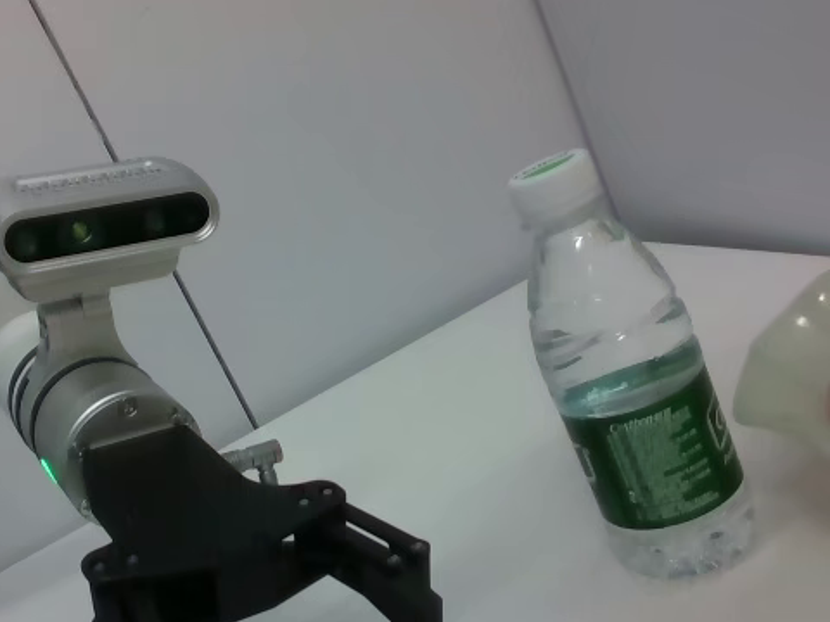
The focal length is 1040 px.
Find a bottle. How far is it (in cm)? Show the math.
Position in the image: (630, 401)
Opposite edges: (550, 158), (697, 575)
Apparent size = sqrt((697 - 550)^2 + (575 - 158)^2) = 442 px
Physical size: about 17.8 cm
Distance = focal length * physical size / apparent size = 1040 * 17.8 / 442 = 41.9 cm
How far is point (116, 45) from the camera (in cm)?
80.9
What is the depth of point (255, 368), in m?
0.904
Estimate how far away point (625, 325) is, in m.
0.400
